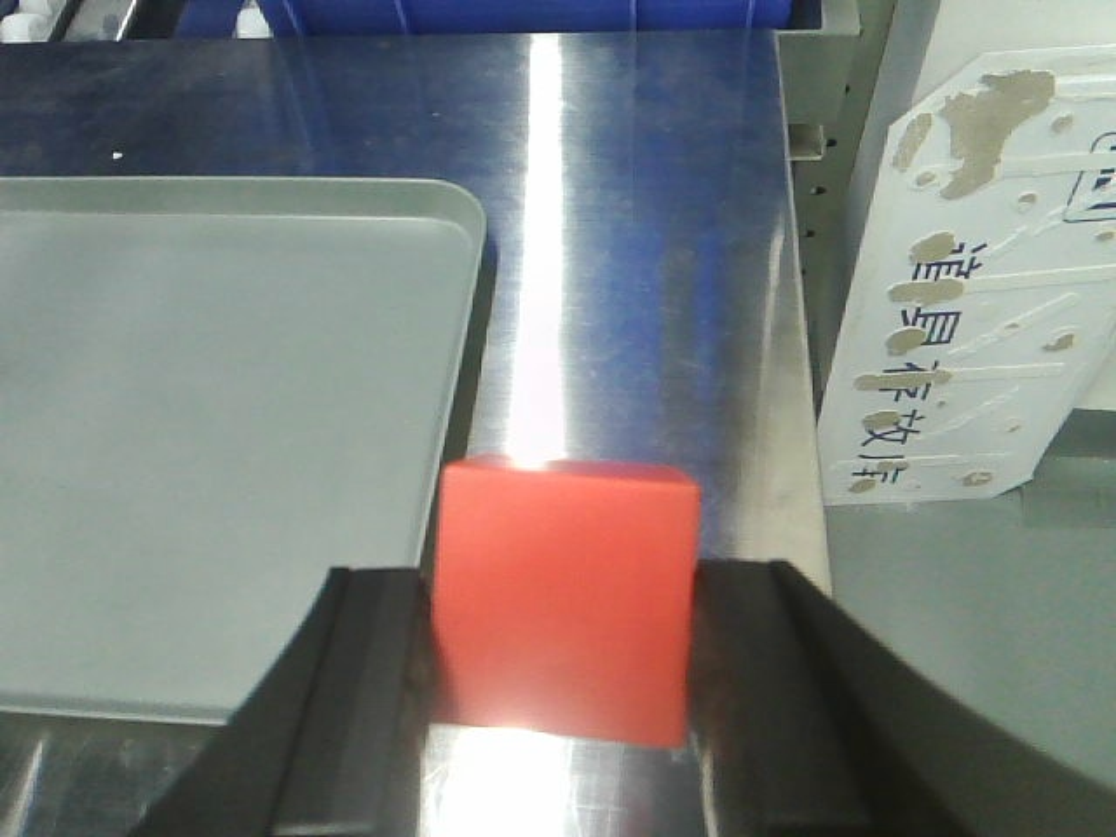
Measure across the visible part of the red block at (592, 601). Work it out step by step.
Actual size ≈ 3.1 cm
Endpoints: (435, 592), (691, 607)
Size in the image = √((691 − 435)² + (607 − 592)²) = 256 px
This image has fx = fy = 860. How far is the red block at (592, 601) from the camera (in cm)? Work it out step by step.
Distance = focal length × actual size / size in the image = 860 × 3.1 / 256 = 10.4 cm
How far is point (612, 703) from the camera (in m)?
0.105
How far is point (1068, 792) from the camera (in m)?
0.065
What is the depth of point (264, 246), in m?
0.403
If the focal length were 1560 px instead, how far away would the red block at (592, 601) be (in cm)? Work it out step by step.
Distance = focal length × actual size / size in the image = 1560 × 3.1 / 256 = 18.9 cm
